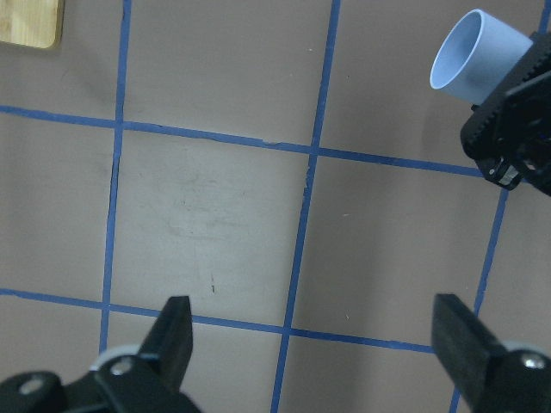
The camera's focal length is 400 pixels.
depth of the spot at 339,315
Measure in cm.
50.8

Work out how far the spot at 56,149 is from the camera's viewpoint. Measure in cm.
48.8

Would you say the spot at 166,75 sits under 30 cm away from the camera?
no

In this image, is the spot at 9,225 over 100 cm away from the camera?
no

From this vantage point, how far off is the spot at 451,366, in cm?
12.1

